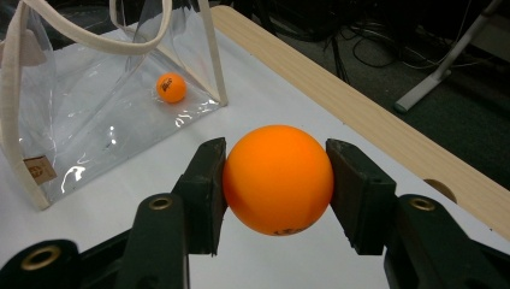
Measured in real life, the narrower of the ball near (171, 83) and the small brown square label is the small brown square label.
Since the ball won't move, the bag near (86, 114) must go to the right in the image to meet it.
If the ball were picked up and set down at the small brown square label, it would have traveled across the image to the left.
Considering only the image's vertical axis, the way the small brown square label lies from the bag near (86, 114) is down.
